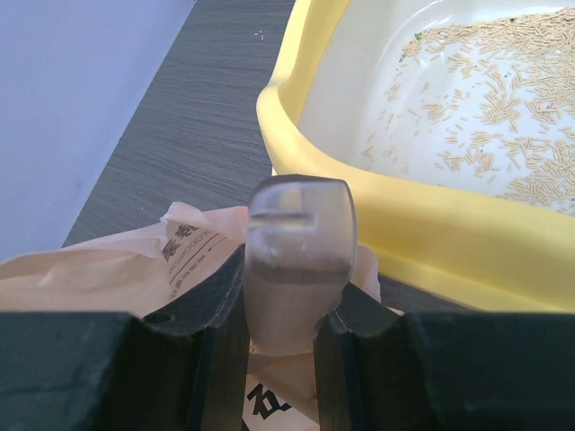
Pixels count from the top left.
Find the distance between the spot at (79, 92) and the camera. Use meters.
0.498 meters, roughly.
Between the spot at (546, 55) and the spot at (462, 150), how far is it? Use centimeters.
9.9 centimeters
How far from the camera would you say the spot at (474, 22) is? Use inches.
Estimated at 12.3 inches.
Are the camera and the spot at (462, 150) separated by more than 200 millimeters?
yes
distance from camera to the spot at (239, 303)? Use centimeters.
Looks like 9.5 centimeters.
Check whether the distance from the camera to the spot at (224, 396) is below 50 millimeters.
no
